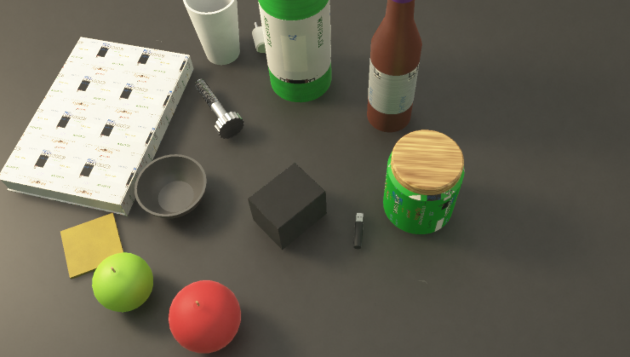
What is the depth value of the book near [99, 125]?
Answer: around 32.2 inches
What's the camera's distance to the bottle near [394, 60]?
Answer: around 28.0 inches
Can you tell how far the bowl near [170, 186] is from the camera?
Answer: around 31.3 inches
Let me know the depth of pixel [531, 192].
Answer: around 30.5 inches
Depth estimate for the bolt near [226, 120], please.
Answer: around 31.7 inches
